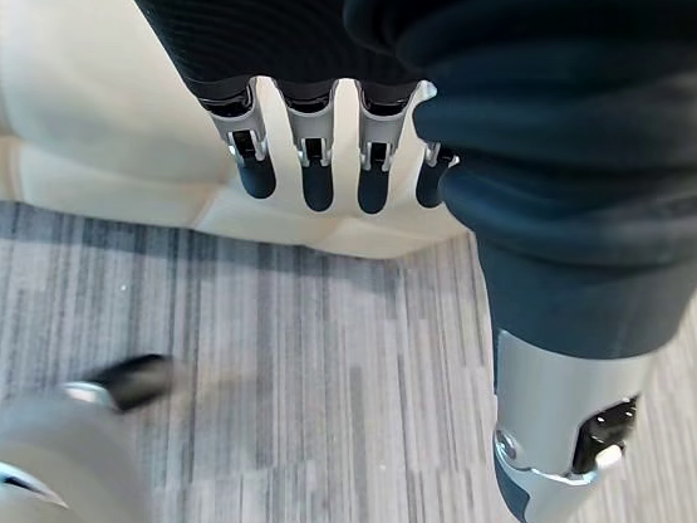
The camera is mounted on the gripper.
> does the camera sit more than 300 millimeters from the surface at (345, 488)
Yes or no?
Yes.
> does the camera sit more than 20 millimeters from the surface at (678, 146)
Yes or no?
Yes.
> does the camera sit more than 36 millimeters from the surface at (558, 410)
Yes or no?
Yes.
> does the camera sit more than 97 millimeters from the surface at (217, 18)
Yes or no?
No.
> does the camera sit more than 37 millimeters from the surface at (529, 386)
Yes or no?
Yes.
